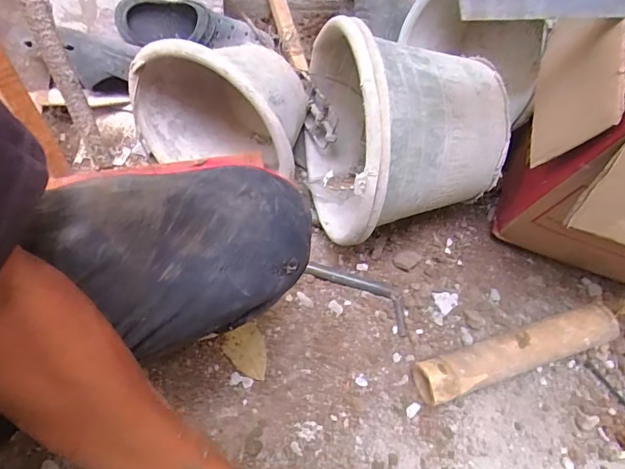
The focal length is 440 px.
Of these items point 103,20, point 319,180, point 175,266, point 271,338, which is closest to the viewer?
point 175,266

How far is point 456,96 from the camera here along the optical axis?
20.40 inches

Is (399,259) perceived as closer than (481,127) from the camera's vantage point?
No

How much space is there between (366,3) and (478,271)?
1.535 ft

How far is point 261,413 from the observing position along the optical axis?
1.912 ft

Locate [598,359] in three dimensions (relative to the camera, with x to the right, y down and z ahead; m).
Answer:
(0.419, 0.184, 0.637)

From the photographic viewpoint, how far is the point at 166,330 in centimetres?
33.6

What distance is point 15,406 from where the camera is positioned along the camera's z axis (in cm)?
28.4

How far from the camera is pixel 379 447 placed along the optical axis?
568 mm

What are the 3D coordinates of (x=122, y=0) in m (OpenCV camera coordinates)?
(-0.328, -0.403, 0.752)

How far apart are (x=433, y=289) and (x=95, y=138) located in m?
0.567

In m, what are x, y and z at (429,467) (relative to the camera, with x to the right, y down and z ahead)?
(0.150, 0.301, 0.559)

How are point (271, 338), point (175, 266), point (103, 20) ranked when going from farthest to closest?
point (103, 20)
point (271, 338)
point (175, 266)

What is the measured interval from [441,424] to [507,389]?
0.117 m

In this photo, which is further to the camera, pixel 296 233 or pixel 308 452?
pixel 308 452

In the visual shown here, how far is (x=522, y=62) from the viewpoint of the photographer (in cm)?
71.6

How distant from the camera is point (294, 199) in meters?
0.354

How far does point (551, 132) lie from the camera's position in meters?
0.488

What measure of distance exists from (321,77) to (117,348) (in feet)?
1.651

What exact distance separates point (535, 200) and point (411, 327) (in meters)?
0.247

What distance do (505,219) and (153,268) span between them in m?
0.520

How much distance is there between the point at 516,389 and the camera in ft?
2.048

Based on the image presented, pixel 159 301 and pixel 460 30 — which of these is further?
pixel 460 30
